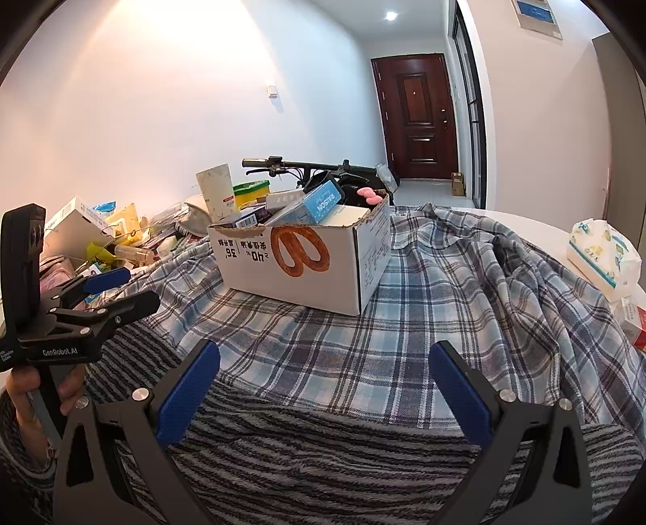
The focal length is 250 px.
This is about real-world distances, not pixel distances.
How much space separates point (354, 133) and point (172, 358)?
2763 mm

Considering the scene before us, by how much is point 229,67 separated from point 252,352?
1349mm

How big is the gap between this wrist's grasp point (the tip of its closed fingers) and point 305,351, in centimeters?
10.3

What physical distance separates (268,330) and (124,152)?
0.853 m

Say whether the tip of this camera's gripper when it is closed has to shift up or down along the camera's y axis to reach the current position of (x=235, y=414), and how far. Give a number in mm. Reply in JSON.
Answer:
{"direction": "down", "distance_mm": 63}

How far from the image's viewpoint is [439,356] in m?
0.093

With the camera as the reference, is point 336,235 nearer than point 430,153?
Yes

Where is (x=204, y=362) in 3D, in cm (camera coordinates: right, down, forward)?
(-4.9, 3.8, 9.0)

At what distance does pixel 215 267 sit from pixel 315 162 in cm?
159.1

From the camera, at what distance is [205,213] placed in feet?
1.862

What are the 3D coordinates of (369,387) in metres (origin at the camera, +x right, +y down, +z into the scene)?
(0.037, 0.092, 0.178)

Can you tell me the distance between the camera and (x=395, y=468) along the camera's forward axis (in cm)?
10.8

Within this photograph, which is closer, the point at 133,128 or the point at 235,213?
the point at 235,213

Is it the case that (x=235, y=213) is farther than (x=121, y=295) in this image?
No

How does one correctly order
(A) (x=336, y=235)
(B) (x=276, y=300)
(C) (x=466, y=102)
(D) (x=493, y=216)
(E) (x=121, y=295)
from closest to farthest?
(A) (x=336, y=235)
(B) (x=276, y=300)
(E) (x=121, y=295)
(D) (x=493, y=216)
(C) (x=466, y=102)

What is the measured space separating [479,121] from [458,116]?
1317 millimetres

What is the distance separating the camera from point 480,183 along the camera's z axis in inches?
83.02

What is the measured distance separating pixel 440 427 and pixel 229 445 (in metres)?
0.143

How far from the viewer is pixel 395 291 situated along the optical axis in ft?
0.916

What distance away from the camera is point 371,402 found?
16.5cm

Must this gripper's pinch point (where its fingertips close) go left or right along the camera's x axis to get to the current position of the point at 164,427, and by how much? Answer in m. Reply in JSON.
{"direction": "left", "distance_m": 0.050}

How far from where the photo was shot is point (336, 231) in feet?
0.672

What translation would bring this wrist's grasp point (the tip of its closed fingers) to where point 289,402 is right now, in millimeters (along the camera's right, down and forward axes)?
(-27, 67, 46)

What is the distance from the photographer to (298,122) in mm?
1489

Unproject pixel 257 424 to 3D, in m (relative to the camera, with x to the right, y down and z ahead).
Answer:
(-0.043, 0.102, 0.138)

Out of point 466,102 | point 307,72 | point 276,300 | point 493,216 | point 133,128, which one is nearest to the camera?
point 276,300

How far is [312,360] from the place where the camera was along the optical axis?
212 mm
